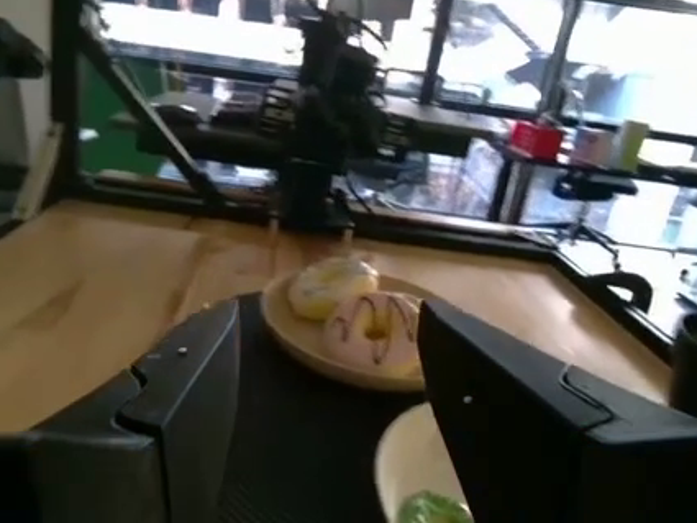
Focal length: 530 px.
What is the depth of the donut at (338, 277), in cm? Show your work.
Actual size ≈ 8.3 cm
Edge pixels: (291, 308), (367, 264)
Size in the image = sqrt((367 - 291)^2 + (308 - 264)^2) = 88 px
Distance from the camera = focal length * actual size / size in the image = 530 * 8.3 / 88 = 50.0 cm
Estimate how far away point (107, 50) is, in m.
0.709
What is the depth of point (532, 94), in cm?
333.5
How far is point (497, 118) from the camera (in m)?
3.366
